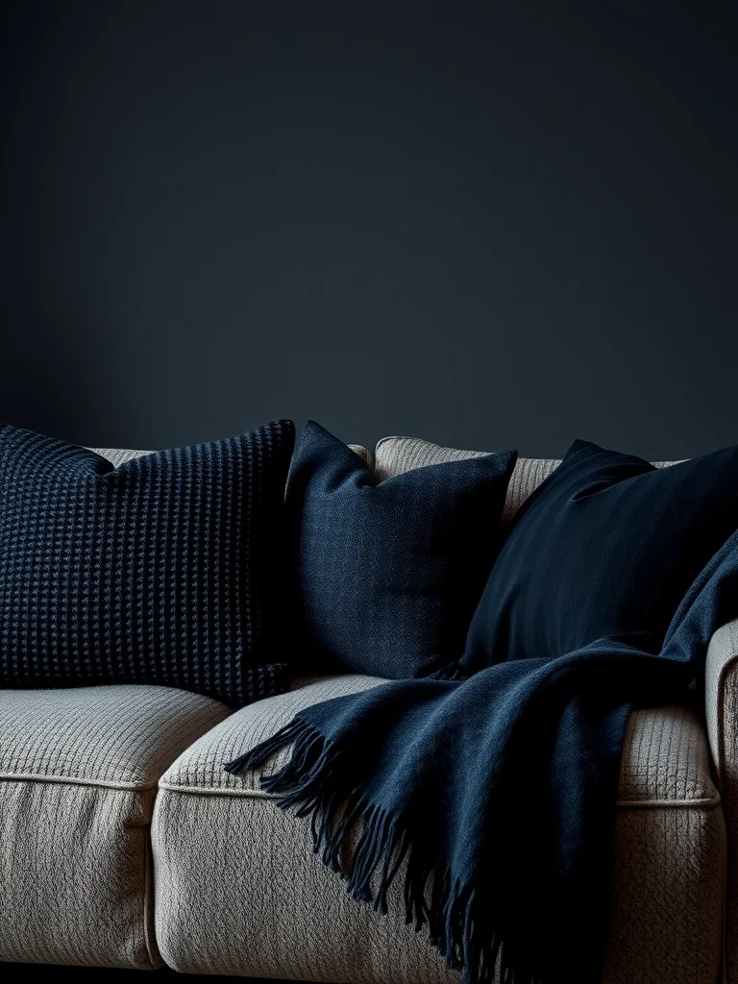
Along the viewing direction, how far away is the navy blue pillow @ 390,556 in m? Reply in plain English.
The navy blue pillow @ 390,556 sits 3.08 metres from the camera.
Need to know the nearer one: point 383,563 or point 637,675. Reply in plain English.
Comparing point 383,563 with point 637,675, the nearer to the camera is point 637,675.
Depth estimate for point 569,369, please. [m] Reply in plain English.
The distance from the camera to point 569,369 is 4.31 metres.
